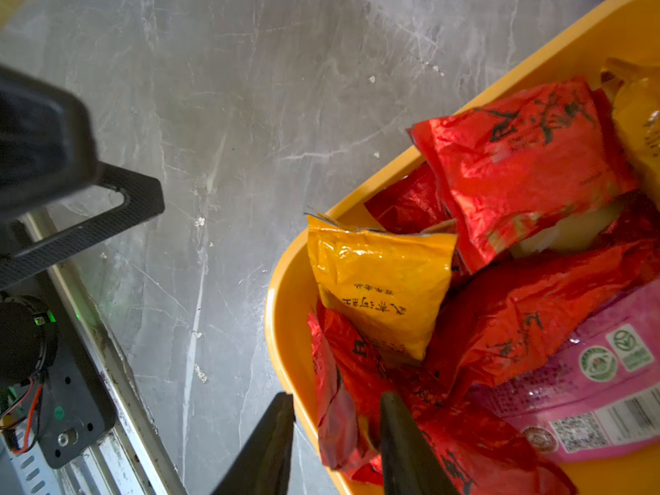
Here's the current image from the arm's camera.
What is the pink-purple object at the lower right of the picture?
A plastic package with a barcode
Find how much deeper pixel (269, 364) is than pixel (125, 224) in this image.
Approximately 7.6 cm.
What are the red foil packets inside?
A yellow-orange bin
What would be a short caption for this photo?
Gripper reaching into a bin of shiny packets
